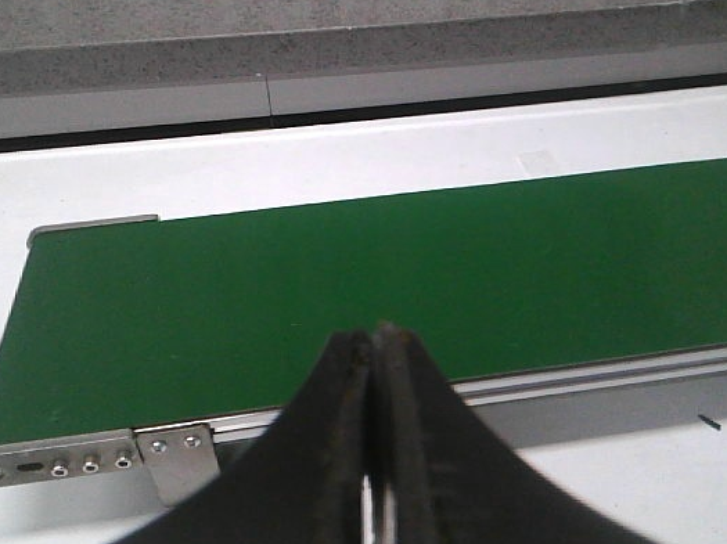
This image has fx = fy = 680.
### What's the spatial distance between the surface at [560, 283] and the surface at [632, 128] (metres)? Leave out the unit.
0.303

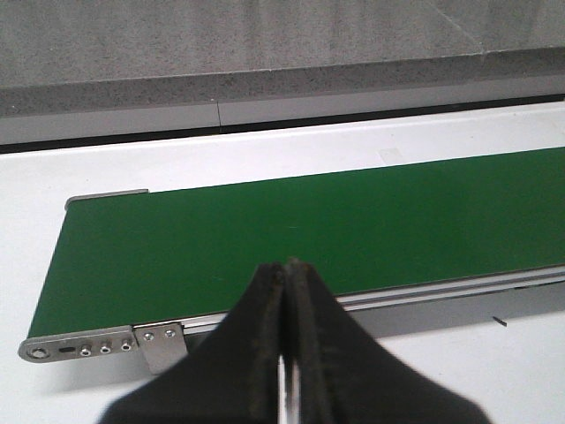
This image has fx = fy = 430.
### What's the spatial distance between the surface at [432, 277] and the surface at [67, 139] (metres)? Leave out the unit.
0.517

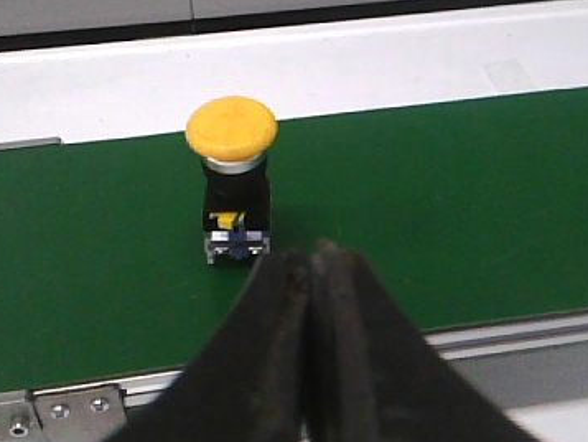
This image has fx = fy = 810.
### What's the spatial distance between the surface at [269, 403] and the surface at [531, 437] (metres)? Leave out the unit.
0.024

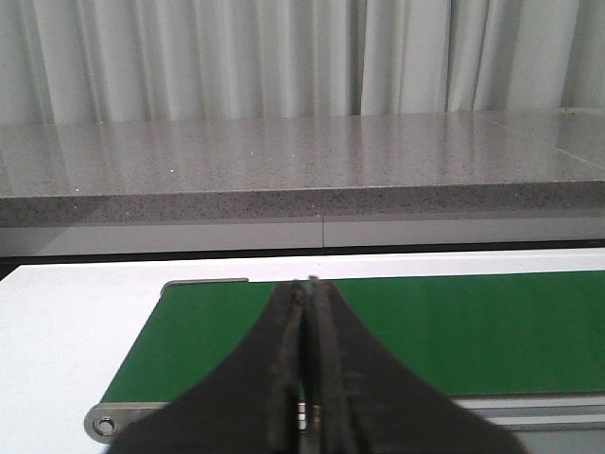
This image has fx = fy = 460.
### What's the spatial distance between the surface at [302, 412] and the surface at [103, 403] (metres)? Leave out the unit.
0.238

